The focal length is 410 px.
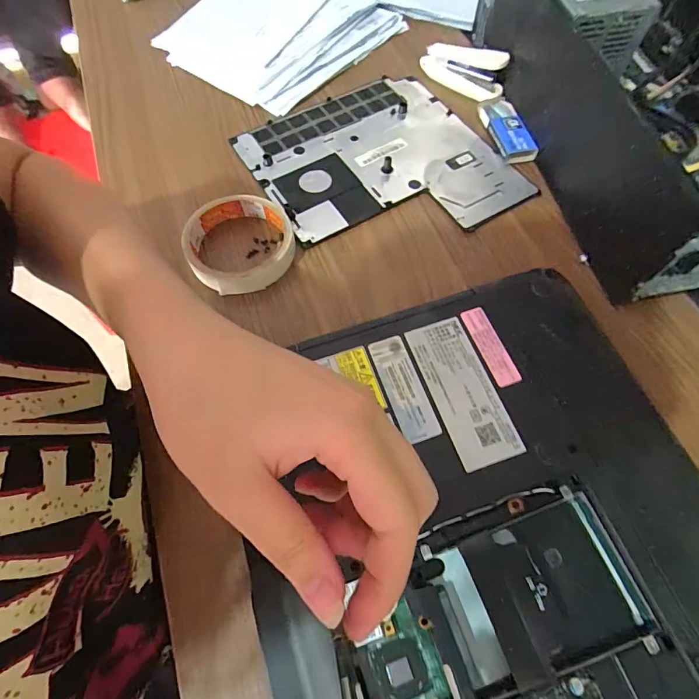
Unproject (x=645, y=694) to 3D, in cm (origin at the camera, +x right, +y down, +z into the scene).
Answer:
(14.3, 16.6, 19.7)

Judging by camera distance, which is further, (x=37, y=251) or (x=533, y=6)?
(x=533, y=6)

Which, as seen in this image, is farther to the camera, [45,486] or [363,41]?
[363,41]

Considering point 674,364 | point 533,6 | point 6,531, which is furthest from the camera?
point 533,6

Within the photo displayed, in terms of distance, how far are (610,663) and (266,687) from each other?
0.18 m

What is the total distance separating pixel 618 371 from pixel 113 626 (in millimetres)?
329

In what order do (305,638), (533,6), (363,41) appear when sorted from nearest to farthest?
(305,638)
(533,6)
(363,41)

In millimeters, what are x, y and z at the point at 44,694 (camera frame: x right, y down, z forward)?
(-133, 151, 179)

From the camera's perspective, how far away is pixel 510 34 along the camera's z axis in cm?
40.0

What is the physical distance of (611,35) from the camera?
13.42 inches

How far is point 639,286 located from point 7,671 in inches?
16.28

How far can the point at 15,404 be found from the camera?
184mm

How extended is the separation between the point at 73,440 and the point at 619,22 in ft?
1.61

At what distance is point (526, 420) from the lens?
251mm

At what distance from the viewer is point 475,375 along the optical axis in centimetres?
26.5

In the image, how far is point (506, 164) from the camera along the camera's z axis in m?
0.39

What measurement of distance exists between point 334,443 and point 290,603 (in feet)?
0.45

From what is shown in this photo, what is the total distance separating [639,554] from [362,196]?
324mm

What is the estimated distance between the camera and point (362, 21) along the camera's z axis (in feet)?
1.57

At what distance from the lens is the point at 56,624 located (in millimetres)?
183

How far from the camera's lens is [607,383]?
9.99 inches

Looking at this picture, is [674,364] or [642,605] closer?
[642,605]

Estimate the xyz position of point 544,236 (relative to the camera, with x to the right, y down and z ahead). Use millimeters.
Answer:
(171, -99, 358)
